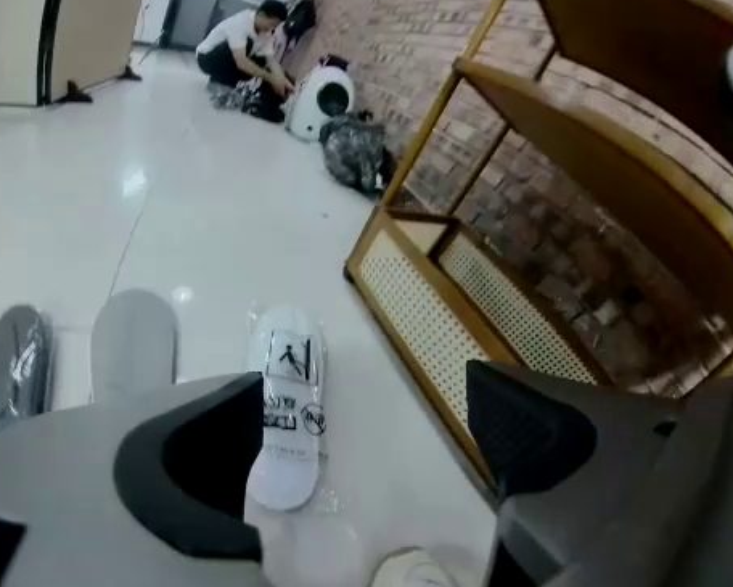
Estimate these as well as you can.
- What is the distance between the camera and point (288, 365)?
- approx. 30.8 centimeters
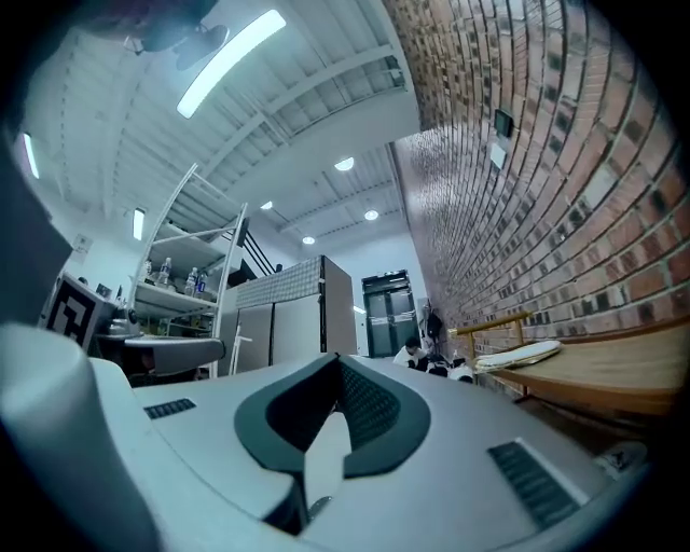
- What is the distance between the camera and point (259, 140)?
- approx. 149.5 centimeters
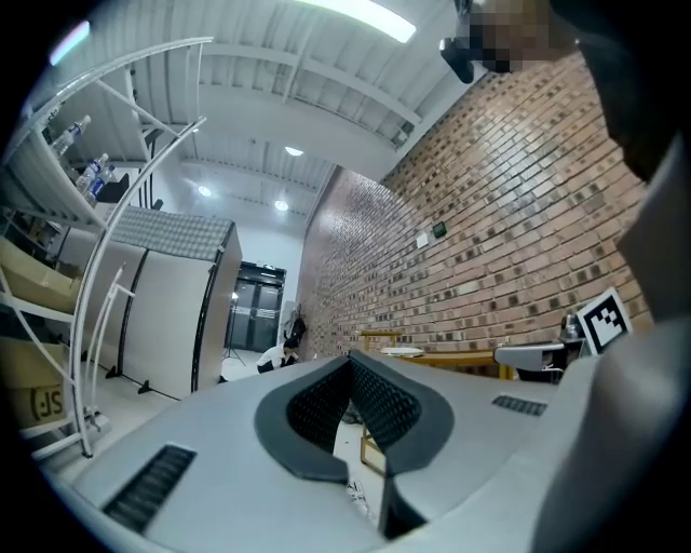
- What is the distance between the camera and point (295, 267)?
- approx. 625.6 centimeters
